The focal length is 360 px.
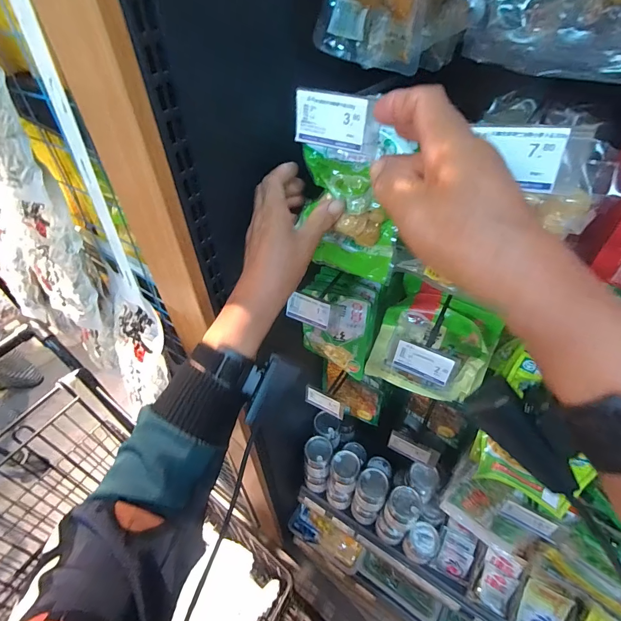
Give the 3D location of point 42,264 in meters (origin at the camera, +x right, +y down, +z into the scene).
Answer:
(-0.411, -0.070, 0.551)

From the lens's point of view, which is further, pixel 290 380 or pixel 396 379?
pixel 290 380

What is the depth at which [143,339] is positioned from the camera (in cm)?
49.8

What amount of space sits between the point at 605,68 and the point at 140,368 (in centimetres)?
60.0

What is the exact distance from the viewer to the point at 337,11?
13.34 inches

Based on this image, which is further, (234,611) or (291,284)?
(234,611)

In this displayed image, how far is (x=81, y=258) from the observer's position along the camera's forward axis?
49.8 cm

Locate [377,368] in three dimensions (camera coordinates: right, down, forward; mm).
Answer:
(117, 101, 627)

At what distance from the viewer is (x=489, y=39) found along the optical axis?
0.287 m

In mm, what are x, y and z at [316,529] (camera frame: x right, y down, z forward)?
(19, 679, 1116)

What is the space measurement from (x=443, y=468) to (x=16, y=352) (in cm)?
198.4

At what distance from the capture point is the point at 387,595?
104.9cm

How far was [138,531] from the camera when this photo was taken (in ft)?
0.934

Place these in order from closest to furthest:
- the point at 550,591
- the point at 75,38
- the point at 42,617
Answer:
1. the point at 42,617
2. the point at 75,38
3. the point at 550,591

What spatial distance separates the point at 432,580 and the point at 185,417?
2.819 feet

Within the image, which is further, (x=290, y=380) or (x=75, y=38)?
(x=290, y=380)

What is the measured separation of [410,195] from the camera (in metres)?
0.199

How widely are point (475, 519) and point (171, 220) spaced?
0.786 meters

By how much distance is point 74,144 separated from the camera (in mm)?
361

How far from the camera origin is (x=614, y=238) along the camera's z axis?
1.004ft

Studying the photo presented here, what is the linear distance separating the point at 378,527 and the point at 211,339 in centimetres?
81.5

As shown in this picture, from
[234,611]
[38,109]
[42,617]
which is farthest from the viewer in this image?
[234,611]

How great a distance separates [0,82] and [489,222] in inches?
18.76
